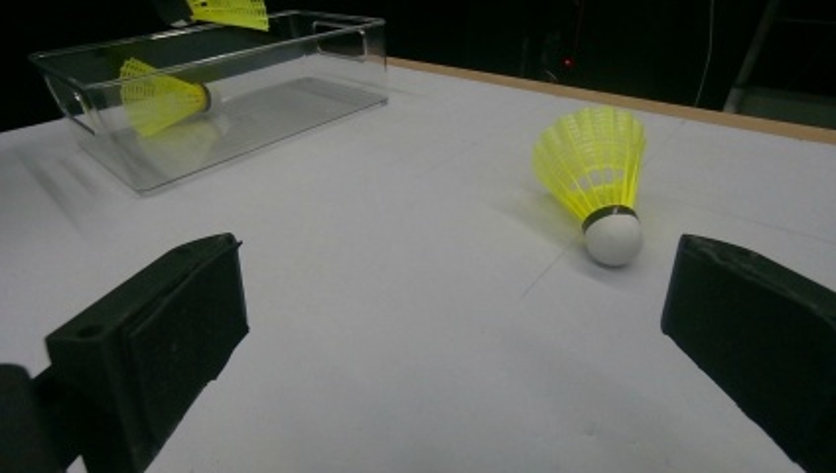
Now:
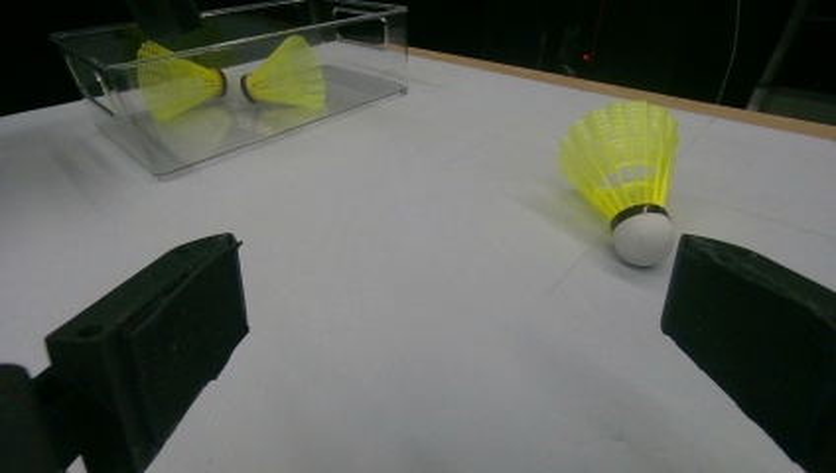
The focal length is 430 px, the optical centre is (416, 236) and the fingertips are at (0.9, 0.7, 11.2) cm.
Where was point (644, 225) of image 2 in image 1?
[613, 226]
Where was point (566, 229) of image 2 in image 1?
[541, 232]
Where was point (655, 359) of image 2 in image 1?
[628, 355]
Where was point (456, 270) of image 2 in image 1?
[435, 275]
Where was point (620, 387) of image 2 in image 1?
[595, 383]
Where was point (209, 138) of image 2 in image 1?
[193, 153]
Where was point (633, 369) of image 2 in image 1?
[607, 365]
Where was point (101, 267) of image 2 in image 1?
[83, 283]
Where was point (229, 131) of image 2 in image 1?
[213, 145]
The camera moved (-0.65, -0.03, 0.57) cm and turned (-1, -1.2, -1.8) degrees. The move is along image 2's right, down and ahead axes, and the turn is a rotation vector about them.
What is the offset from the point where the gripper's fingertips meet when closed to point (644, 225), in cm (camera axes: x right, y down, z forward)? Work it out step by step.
Match in image 1: (613, 226)
Lens distortion: small
With the camera's turn undone = (613, 226) rotated by (1, 1.2, 1.8) degrees = (624, 225)
Disparity in x = 624 - 644 = -20 px
Pixels from centre = 624 - 416 = 208 px
Depth = (focal length · move right - pixels from centre · move ahead) / disparity = (430 · (-0.65) - 208 · 0.57) / (-20) = (-279.5 - 118.56) / (-20) = -398.06 / (-20) = 19.9 cm
Right of the camera = (x - centre x) · depth / focal length = (644 - 416) · 19.9 / 430 = 10.6 cm
Down from the camera = (y - centre y) · depth / focal length = (225 - 236) · 19.9 / 430 = -0.5 cm
From the fingertips = (right, down, depth) - fingertips = (10.6, -0.5, 19.9) - (0.9, 0.7, 11.2) = (9.7, -1.2, 8.7) cm
Is that point where the fingertips would close? no
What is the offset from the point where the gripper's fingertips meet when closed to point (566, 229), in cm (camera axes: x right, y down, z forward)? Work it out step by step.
Match in image 1: (541, 232)
Lens distortion: small
With the camera's turn undone = (541, 232) rotated by (1, 1.2, 1.8) degrees = (551, 229)
Disparity in x = 551 - 566 = -15 px
Pixels from centre = 551 - 416 = 135 px
Depth = (focal length · move right - pixels from centre · move ahead) / disparity = (430 · (-0.65) - 135 · 0.57) / (-15) = (-279.5 - 76.95) / (-15) = -356.45 / (-15) = 23.8 cm
Right of the camera = (x - centre x) · depth / focal length = (566 - 416) · 23.8 / 430 = 8.3 cm
Down from the camera = (y - centre y) · depth / focal length = (229 - 236) · 23.8 / 430 = -0.4 cm
From the fingertips = (right, down, depth) - fingertips = (8.3, -0.4, 23.8) - (0.9, 0.7, 11.2) = (7.4, -1.1, 12.6) cm
Is that point where the fingertips would close? no
